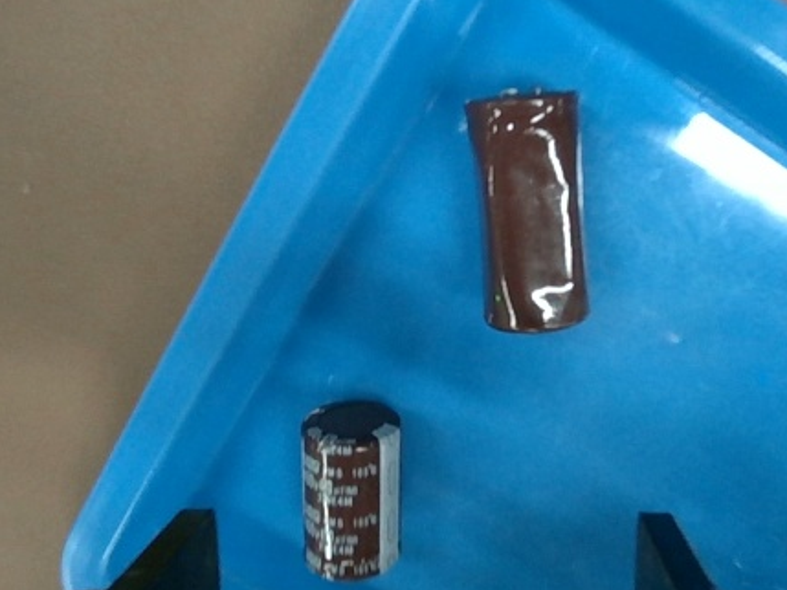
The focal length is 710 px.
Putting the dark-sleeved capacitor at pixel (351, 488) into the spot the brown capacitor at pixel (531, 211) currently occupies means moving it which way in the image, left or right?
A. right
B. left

A.

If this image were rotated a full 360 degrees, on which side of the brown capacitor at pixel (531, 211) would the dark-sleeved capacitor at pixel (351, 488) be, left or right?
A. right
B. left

B.

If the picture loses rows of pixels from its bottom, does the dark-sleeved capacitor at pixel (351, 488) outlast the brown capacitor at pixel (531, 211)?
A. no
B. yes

A.

